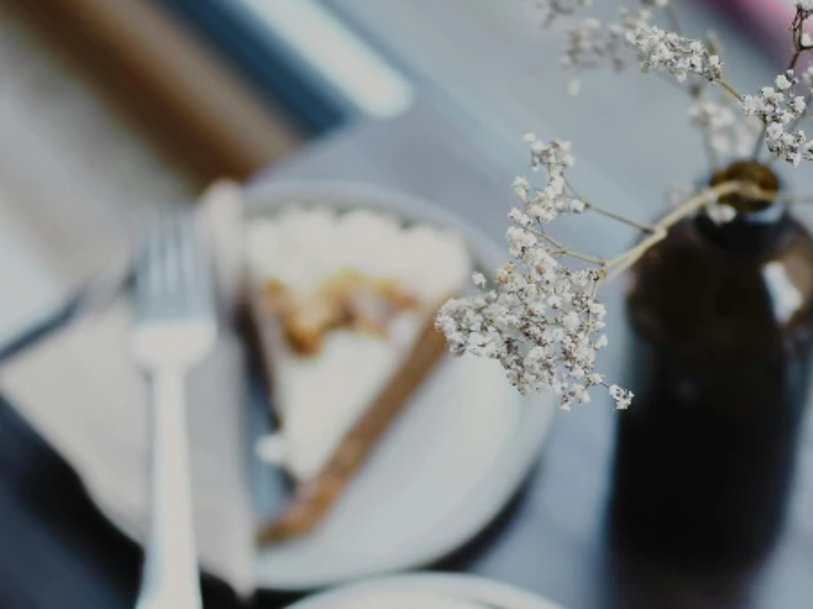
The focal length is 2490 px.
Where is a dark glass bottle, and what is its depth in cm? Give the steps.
Pixel: (717, 383)
Edge pixels: (681, 561), (760, 165)
Apparent size = √((760 − 681)² + (561 − 165)²) = 404 px
Real size ≈ 12.0 cm
Distance from the camera = focal length × real size ÷ apparent size = 2490 × 12.0 ÷ 404 = 74.0 cm
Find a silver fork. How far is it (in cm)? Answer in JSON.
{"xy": [167, 368], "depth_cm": 84.6}
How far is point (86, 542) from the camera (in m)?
0.832
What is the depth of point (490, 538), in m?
0.826
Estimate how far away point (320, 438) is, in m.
0.843
